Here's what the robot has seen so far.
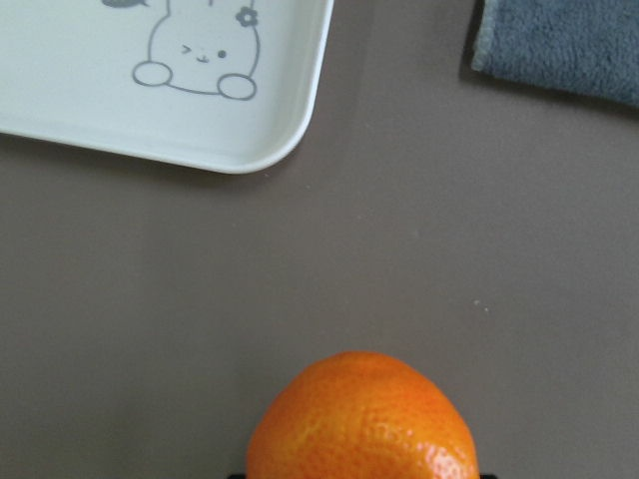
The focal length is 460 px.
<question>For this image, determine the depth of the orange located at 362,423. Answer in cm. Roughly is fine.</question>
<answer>About 13 cm</answer>
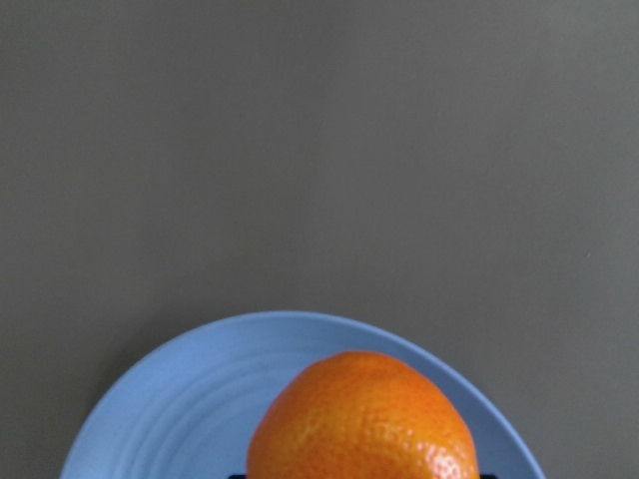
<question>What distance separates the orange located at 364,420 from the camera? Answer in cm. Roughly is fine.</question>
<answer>About 13 cm</answer>
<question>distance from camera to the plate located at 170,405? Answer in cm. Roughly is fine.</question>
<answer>About 24 cm</answer>
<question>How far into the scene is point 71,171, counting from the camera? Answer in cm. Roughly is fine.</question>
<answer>About 26 cm</answer>
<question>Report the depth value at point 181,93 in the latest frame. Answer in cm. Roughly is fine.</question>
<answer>About 25 cm</answer>
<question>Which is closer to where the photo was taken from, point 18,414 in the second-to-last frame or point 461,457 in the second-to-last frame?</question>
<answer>Point 461,457 in the second-to-last frame</answer>
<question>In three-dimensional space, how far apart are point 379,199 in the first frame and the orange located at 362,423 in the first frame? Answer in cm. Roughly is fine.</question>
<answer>About 10 cm</answer>
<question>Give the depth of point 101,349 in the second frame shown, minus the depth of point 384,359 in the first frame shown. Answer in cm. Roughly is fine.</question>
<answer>10 cm</answer>
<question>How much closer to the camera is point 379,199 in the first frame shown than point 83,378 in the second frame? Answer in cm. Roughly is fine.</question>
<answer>5 cm</answer>
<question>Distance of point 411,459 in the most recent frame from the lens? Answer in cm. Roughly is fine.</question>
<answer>About 13 cm</answer>
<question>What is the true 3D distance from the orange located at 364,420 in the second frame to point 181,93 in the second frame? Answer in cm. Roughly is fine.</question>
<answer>About 20 cm</answer>
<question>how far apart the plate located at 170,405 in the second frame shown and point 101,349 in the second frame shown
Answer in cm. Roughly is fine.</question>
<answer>About 5 cm</answer>
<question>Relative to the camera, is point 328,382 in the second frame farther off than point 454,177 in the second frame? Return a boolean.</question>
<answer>False</answer>
